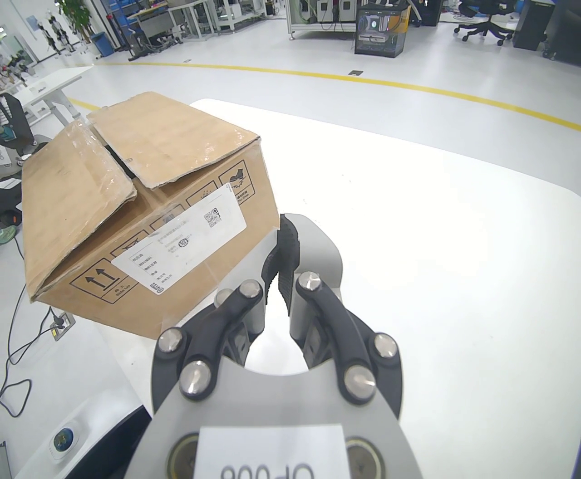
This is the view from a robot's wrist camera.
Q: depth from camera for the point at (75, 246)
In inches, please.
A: 6.4 inches
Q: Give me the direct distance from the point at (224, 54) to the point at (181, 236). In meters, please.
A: 3.870 meters
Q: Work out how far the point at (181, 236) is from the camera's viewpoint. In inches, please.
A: 8.7 inches
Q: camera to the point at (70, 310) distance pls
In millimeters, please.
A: 181 millimeters
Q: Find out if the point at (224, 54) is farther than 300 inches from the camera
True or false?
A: false
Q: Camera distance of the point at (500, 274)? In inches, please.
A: 9.8 inches
